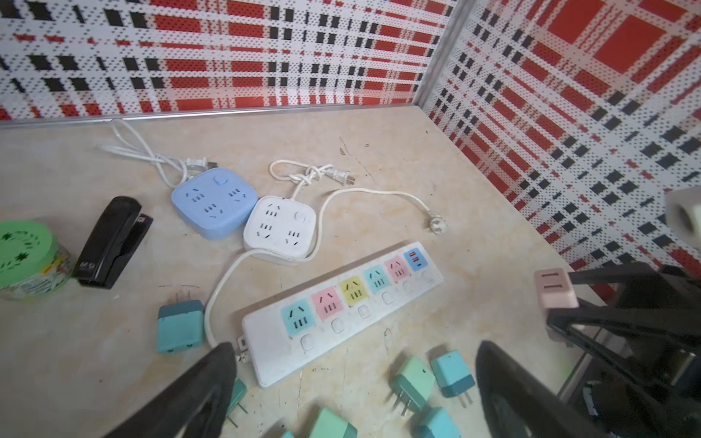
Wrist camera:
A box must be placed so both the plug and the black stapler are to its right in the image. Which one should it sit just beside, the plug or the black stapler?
The black stapler.
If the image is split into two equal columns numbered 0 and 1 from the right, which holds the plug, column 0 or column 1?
Column 0.
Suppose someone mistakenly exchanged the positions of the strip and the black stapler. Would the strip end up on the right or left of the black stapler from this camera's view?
Left.
